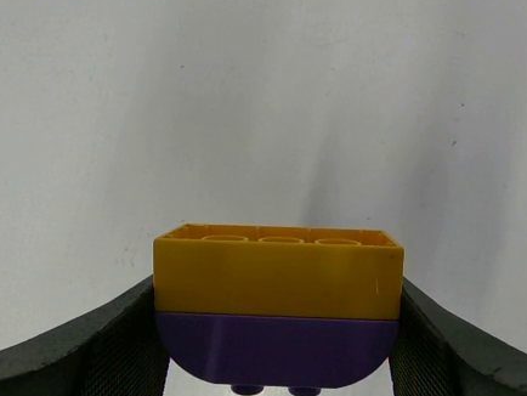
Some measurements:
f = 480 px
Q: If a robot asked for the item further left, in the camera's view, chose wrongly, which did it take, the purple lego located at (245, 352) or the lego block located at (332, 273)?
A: The lego block.
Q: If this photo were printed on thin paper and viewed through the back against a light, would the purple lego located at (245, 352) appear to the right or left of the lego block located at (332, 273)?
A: Right.
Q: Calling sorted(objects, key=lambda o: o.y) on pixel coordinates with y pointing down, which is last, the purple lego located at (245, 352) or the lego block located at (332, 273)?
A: The purple lego.
